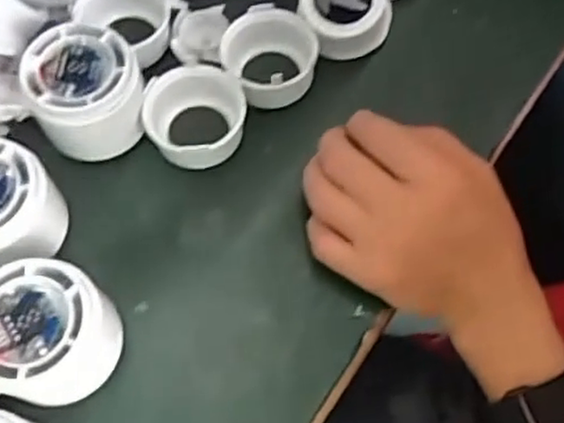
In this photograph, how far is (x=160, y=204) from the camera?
0.368 meters

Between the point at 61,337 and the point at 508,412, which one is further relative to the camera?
the point at 508,412

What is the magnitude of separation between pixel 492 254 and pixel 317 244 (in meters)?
0.084

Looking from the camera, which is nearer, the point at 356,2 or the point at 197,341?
the point at 197,341

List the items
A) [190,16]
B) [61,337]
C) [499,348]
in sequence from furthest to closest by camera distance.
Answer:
[190,16], [499,348], [61,337]

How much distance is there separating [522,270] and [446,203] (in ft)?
0.165

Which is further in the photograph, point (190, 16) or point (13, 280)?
point (190, 16)

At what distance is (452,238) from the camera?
31.6cm

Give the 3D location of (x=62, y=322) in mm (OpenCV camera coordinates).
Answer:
(-94, 48, 294)

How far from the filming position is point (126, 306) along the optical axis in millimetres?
343

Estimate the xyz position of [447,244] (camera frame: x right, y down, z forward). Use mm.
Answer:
(77, 15, 316)

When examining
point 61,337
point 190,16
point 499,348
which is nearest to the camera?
point 61,337

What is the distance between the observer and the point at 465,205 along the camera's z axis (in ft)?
1.041

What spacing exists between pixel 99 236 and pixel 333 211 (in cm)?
12.4

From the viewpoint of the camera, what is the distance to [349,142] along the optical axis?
0.348 meters

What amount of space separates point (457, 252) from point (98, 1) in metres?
0.252

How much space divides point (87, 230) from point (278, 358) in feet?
0.392

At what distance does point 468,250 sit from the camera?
1.043 feet

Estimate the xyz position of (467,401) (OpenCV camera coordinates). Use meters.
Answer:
(0.089, 0.092, 0.325)

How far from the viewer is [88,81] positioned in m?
0.345

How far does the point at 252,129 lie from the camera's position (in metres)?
0.384

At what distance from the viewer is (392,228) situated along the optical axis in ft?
1.032

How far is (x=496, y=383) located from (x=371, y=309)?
7.1cm
